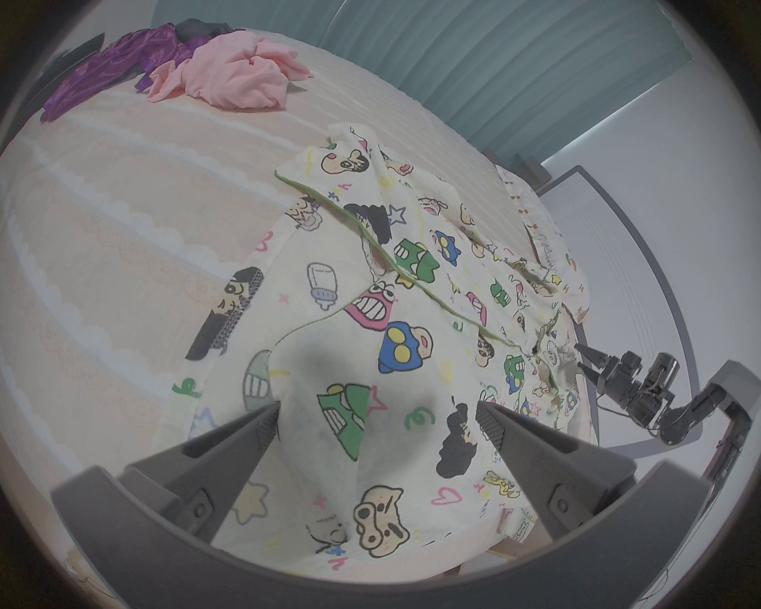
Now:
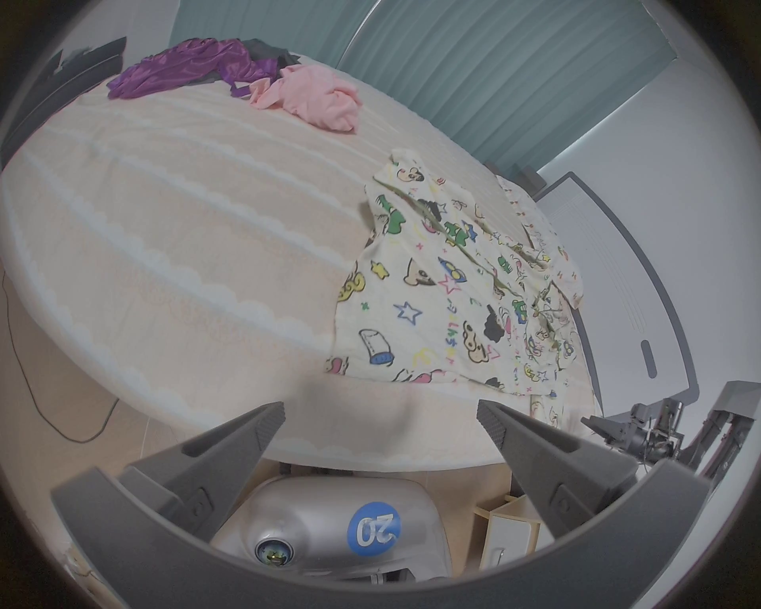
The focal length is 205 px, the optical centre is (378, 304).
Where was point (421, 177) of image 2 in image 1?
[364, 165]
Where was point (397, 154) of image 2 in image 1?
[336, 131]
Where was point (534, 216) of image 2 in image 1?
[538, 215]
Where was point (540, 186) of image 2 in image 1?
[545, 180]
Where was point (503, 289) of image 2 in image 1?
[493, 342]
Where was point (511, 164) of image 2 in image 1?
[513, 154]
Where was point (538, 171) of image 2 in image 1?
[542, 163]
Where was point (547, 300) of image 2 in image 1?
[552, 334]
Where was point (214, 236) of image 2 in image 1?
out of view
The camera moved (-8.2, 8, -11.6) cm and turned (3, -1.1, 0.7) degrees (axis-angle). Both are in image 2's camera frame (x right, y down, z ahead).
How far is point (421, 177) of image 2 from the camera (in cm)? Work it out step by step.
Match in image 1: (364, 165)
Lens distortion: too large to triangulate
Depth ≈ 30.3 cm
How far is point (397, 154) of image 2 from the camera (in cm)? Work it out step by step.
Match in image 1: (336, 131)
Lens distortion: too large to triangulate
Depth ≈ 32.0 cm
